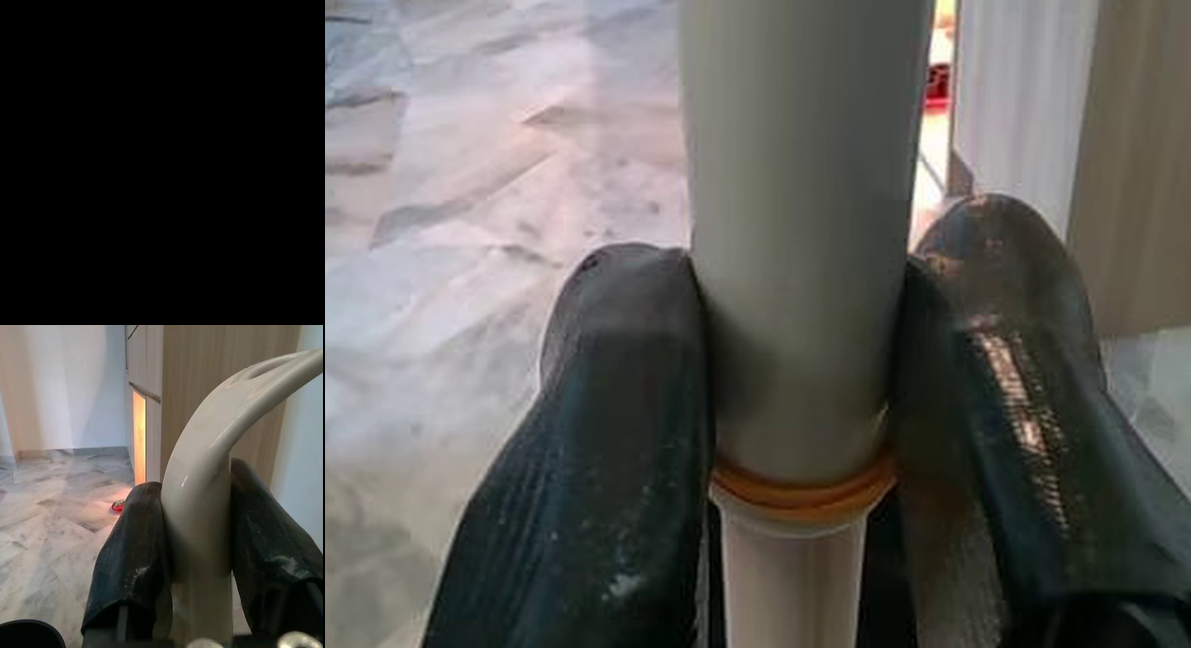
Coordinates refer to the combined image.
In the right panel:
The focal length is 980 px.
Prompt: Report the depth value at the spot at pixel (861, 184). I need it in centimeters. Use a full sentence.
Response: The depth of the spot at pixel (861, 184) is 8 cm.

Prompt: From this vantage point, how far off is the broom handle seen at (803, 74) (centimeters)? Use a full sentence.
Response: The broom handle seen at (803, 74) lies at roughly 7 cm from the camera.

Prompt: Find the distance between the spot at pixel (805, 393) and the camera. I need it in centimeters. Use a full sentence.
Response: Along the camera's viewing axis, the spot at pixel (805, 393) is 9 cm out.

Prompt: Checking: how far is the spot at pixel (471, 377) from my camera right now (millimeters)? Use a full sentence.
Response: From where the picture was taken, the spot at pixel (471, 377) is about 1250 mm away.

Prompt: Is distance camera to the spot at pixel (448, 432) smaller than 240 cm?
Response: yes

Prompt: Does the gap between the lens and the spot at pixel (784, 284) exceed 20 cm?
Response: no

